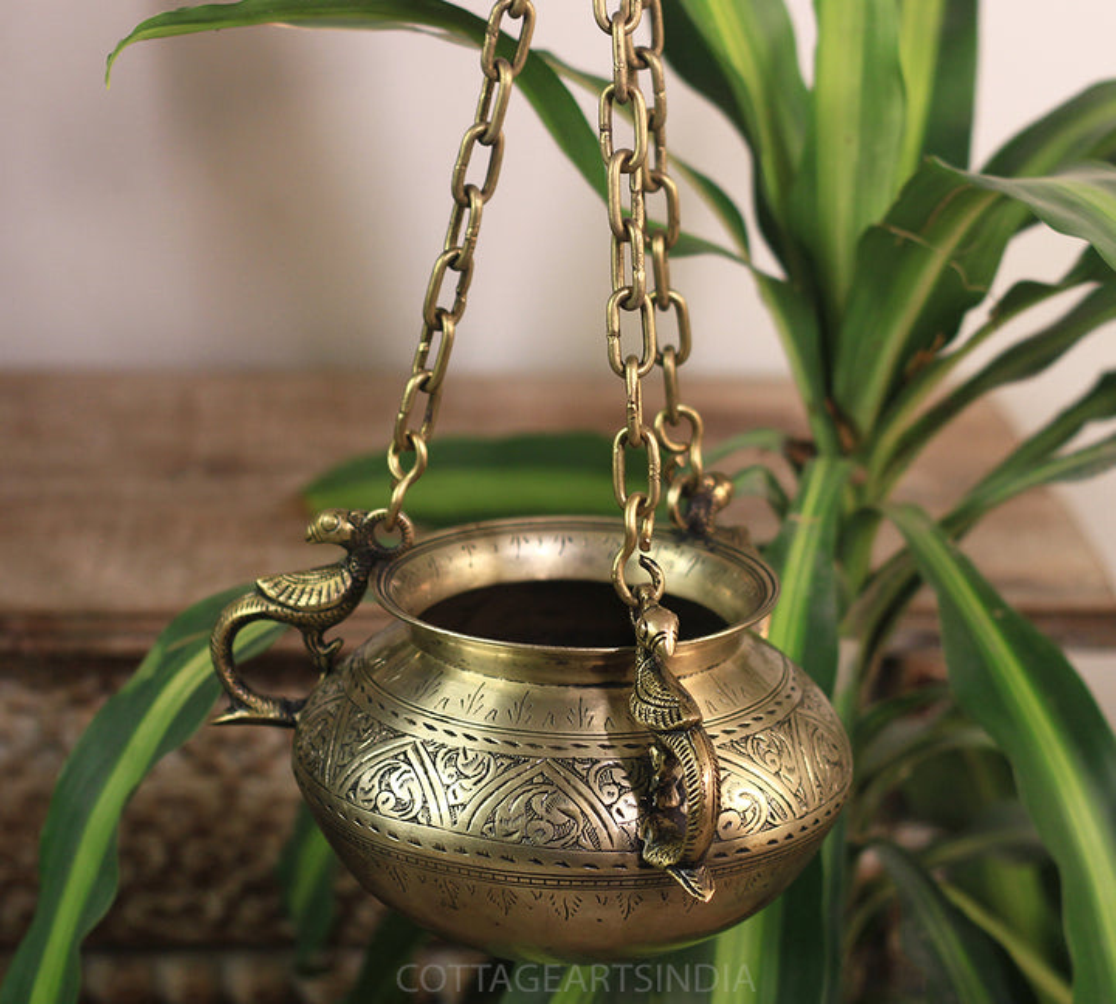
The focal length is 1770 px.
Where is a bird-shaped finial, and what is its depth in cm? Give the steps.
Pixel: (303, 606)
Edge pixels: (217, 721), (380, 510)
Size in the image = √((380 − 217)² + (721 − 510)²) = 267 px
True size ≈ 7.9 cm
Distance from the camera = focal length × true size / size in the image = 1770 × 7.9 / 267 = 52.4 cm
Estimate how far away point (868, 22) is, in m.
0.627
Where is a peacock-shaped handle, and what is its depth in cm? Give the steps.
Pixel: (673, 758)
Edge pixels: (651, 600), (695, 897)
Size in the image = √((695 − 651)² + (897 − 600)²) = 300 px
True size ≈ 7.7 cm
Distance from the camera = focal length × true size / size in the image = 1770 × 7.7 / 300 = 45.4 cm
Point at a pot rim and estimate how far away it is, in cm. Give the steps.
Pixel: (547, 553)
Edge pixels: (380, 572), (777, 581)
Size in the image = √((777 − 380)² + (581 − 572)²) = 397 px
True size ≈ 12.5 cm
Distance from the camera = focal length × true size / size in the image = 1770 × 12.5 / 397 = 55.7 cm
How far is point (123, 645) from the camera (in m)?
0.782
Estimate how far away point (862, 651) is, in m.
0.725
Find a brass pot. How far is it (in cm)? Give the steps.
Pixel: (558, 750)
Edge pixels: (298, 732), (847, 755)
Size in the image = √((847 − 298)² + (755 − 732)²) = 549 px
True size ≈ 14.9 cm
Distance from the camera = focal length × true size / size in the image = 1770 × 14.9 / 549 = 48.0 cm
